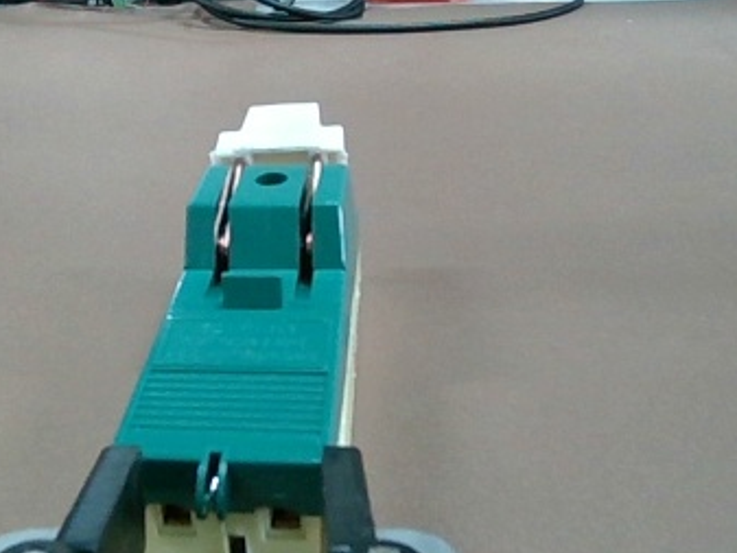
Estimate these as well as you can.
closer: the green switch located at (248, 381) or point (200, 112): green switch located at (248, 381)
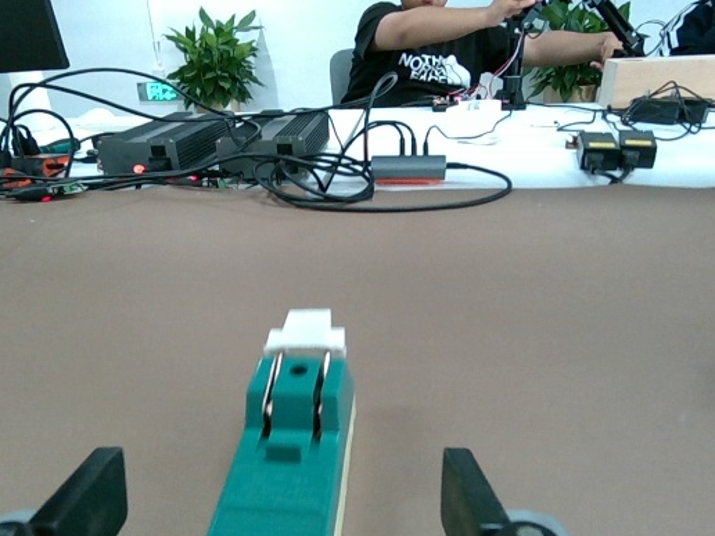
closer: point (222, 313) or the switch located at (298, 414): switch located at (298, 414)
